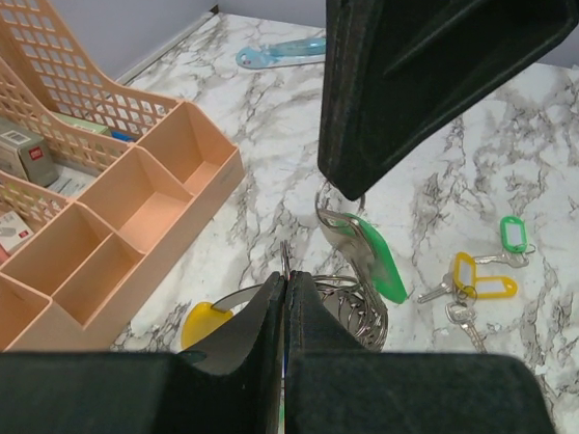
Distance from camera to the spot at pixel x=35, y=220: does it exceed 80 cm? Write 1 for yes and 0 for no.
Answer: 0
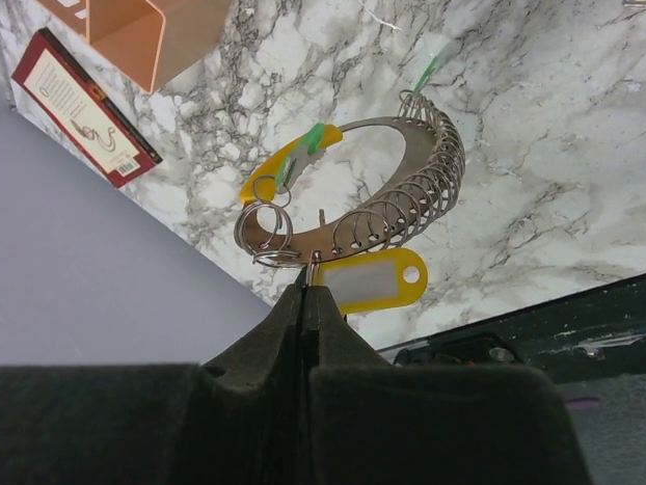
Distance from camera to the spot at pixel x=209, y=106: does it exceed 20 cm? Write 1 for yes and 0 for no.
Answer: 1
